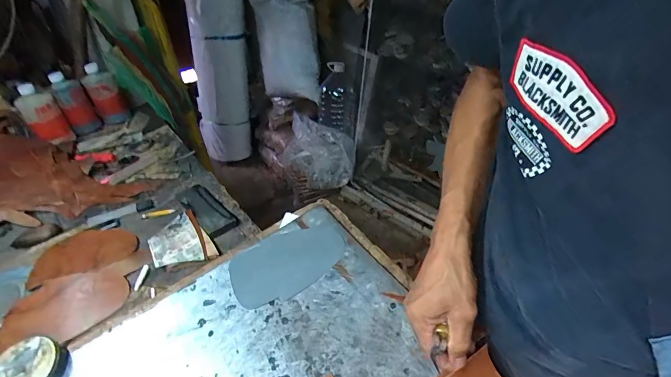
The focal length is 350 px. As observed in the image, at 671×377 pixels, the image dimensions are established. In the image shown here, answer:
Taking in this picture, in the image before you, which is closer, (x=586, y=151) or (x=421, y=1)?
(x=586, y=151)

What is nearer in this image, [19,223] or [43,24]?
[19,223]

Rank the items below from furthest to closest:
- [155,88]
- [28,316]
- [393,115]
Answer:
[393,115] → [155,88] → [28,316]

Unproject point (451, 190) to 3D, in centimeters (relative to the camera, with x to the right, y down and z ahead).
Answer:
(13.0, 0.2, 39.7)

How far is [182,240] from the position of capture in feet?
1.896

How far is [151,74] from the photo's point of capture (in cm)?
99.3

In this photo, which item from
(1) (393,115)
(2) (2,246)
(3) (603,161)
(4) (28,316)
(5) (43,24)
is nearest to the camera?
(3) (603,161)

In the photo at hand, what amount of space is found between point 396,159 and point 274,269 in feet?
4.765

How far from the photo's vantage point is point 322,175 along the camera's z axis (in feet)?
5.742

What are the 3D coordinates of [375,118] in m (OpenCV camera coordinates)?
(0.207, -0.369, 1.855)

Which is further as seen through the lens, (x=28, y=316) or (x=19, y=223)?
(x=19, y=223)

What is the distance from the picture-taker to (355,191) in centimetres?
186.5

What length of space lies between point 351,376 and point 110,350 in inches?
11.78

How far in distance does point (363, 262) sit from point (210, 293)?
0.215 m

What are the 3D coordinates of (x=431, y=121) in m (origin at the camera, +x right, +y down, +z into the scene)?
(0.464, -0.326, 1.716)

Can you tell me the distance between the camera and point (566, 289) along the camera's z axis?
27.7 cm

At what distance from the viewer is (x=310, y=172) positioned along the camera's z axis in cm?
174.6

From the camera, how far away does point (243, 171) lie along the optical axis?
7.160 ft

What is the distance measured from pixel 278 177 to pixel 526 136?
6.505 feet

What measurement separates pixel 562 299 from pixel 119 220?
68.1cm

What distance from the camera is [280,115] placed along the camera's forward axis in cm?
195.7

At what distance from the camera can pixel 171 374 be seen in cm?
41.3

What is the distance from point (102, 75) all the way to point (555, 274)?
1.046 meters
